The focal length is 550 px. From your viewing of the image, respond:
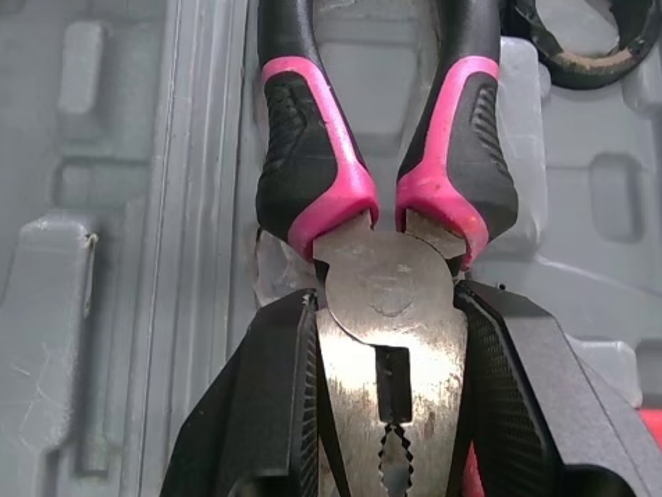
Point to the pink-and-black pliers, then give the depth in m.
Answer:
(390, 284), 0.088 m

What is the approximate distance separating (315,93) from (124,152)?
2.36 inches

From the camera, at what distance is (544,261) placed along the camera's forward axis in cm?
13.6

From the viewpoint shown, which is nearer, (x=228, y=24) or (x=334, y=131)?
(x=334, y=131)

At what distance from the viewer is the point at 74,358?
121mm

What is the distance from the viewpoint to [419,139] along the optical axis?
10.2cm

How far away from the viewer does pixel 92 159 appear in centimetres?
13.7

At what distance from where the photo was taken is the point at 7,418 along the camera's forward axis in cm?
11.8

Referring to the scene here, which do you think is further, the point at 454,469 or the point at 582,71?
the point at 582,71

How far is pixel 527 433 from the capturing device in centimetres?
6.2

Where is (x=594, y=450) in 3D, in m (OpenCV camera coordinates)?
(0.028, 0.021, 0.057)

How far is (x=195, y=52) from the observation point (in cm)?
14.5

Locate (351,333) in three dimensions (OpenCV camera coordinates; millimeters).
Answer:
(3, 13, 83)

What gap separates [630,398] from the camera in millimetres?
126

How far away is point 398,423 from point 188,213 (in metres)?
0.078

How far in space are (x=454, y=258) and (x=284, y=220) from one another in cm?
3.0

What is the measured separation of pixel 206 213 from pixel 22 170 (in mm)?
48

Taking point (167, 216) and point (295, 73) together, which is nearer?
point (295, 73)
